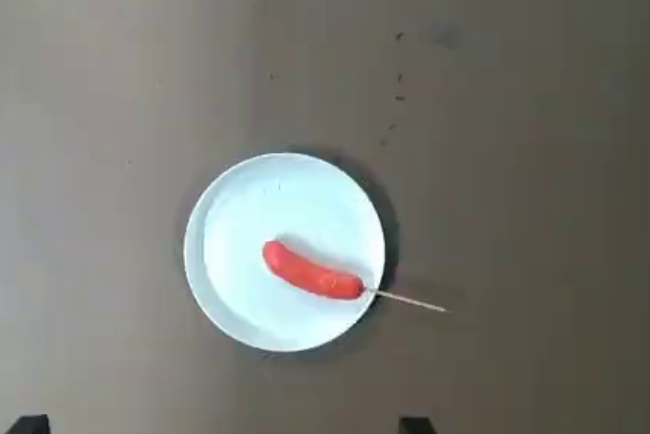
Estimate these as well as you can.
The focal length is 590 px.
1. Check the wrist cam and decide if the hand goes up or down to aim at the plate @ column 244, row 214. Tell me briefly.
Direction: up.
2. what depth is the plate @ column 244, row 214 at
No need to be exact. Tell me briefly.
About 55cm.
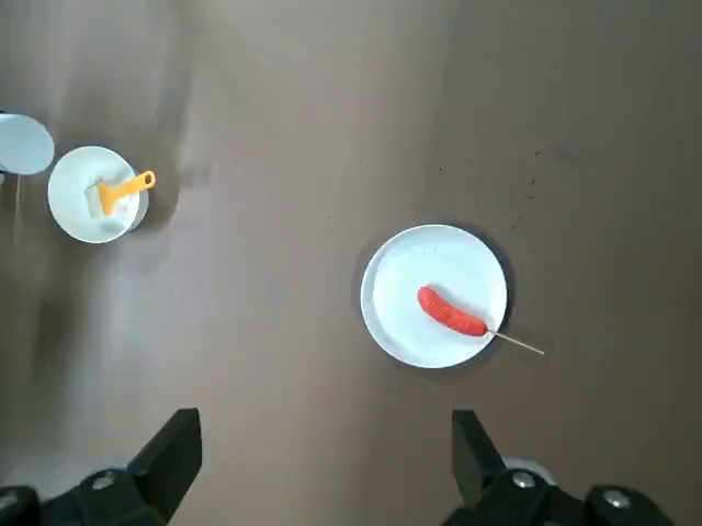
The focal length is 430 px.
3. what depth is the plate @ column 400, row 290 at
No need to be exact. Tell me briefly.
About 55cm.
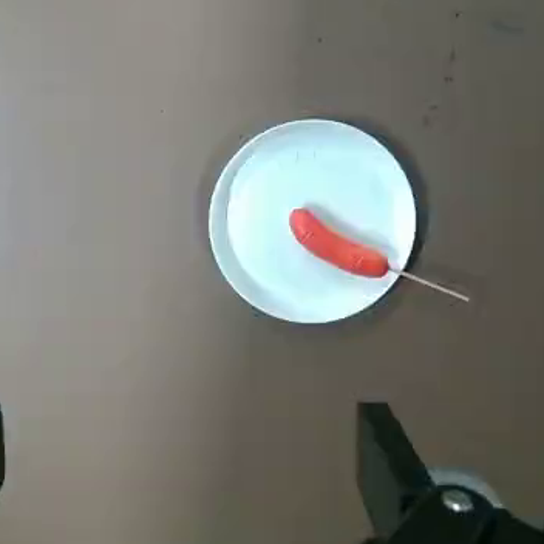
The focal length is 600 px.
4. what depth is the flat white plate @ column 263, row 272 at
No need to be exact. Tell me briefly.
About 55cm.
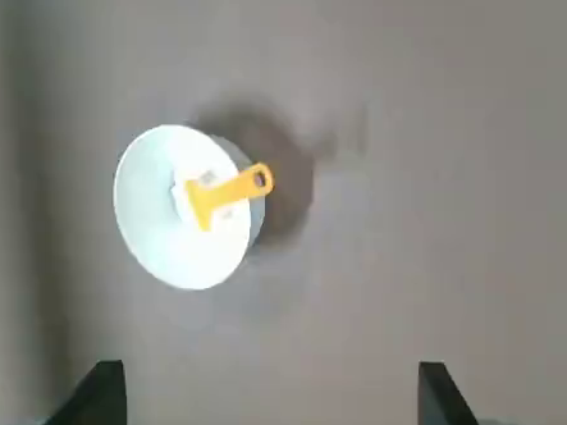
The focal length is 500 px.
5. what depth is the bowl @ column 187, row 208 at
No need to be exact. Tell me briefly.
About 39cm.
